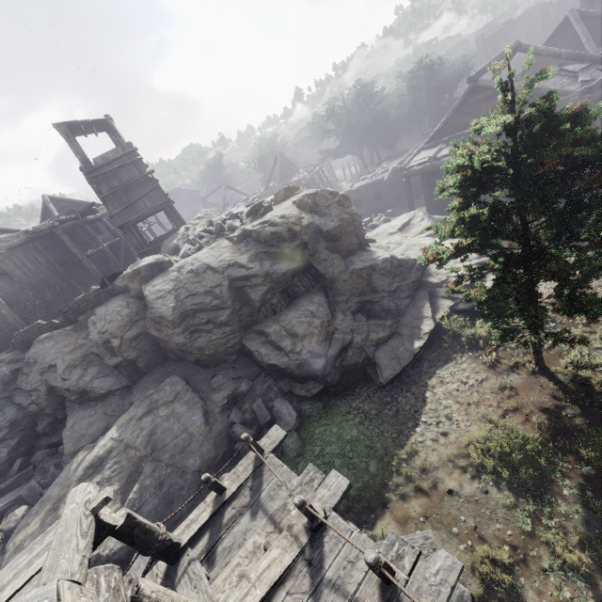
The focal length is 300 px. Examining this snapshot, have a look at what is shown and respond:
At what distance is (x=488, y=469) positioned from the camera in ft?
23.9

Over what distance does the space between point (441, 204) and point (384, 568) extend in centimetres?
2363

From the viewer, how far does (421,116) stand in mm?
36750

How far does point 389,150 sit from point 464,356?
46.3m

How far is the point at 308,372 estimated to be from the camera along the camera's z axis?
1118 cm

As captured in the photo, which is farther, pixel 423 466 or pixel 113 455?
pixel 113 455

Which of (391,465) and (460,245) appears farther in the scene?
(391,465)

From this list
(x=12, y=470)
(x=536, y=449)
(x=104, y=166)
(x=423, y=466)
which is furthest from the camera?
(x=104, y=166)

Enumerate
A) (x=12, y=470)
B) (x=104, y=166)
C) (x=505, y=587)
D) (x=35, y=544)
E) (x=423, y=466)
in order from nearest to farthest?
1. (x=35, y=544)
2. (x=505, y=587)
3. (x=423, y=466)
4. (x=12, y=470)
5. (x=104, y=166)

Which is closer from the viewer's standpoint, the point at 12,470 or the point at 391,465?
the point at 391,465

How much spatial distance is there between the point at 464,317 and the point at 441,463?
6392 millimetres

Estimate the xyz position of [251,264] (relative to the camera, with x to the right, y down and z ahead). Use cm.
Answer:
(-202, -148, 1234)

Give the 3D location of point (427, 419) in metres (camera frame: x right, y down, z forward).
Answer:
(3.88, 3.62, 9.23)

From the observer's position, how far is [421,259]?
28.3ft

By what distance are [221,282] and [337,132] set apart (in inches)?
1541

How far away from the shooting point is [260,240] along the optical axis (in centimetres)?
1309

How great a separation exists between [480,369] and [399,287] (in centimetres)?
461

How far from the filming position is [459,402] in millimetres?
9297

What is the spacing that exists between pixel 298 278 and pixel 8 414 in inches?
618

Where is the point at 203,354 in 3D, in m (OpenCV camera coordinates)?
(-3.99, 2.18, 12.34)

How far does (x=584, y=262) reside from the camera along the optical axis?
7.39 metres

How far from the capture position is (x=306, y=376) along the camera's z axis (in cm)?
1116

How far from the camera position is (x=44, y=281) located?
806 inches
